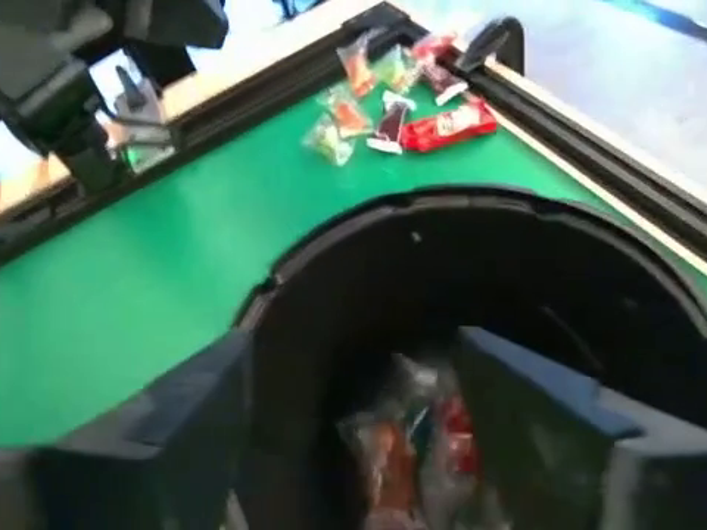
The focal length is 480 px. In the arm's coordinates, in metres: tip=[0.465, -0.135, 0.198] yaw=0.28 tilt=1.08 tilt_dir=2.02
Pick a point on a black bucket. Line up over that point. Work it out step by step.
Black bucket: pixel (444, 258)
Where the gripper would land: (441, 514)
Error right in the image ≈ 0.025 m
Error up in the image ≈ 0.100 m
Image right, in the arm's axes = (cos(yaw), sin(yaw)) = (cos(0.28), sin(0.28)) = (0.961, 0.276)
Image up, in the arm's axes = (-sin(yaw), cos(yaw)) = (-0.276, 0.961)
Move = error right × image right + error up × image up = 0.025 × (0.961, 0.276) + 0.100 × (-0.276, 0.961) = (-0.004, 0.103) m
Target = tip + move = (0.465, -0.135) + (-0.004, 0.103) = (0.461, -0.032) m
Distance to move = √((-0.004)² + 0.103²) = 0.103 m
Lined up before moving (within 0.02 m)? 0.103 ≥ 0.02, so no
